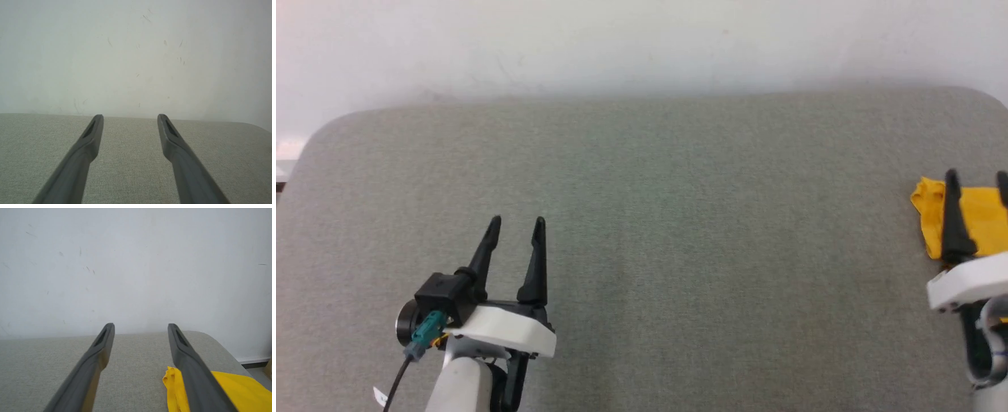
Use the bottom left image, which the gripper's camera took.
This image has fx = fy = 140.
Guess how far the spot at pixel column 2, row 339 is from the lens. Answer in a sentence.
The spot at pixel column 2, row 339 has a depth from the camera of 626 millimetres.

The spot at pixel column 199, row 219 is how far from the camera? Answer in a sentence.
The spot at pixel column 199, row 219 is at a depth of 436 millimetres.

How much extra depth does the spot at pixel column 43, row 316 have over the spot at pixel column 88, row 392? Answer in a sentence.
The front-to-back separation from the spot at pixel column 88, row 392 back to the spot at pixel column 43, row 316 is 519 millimetres.

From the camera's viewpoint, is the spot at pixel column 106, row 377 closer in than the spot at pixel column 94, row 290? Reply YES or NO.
YES

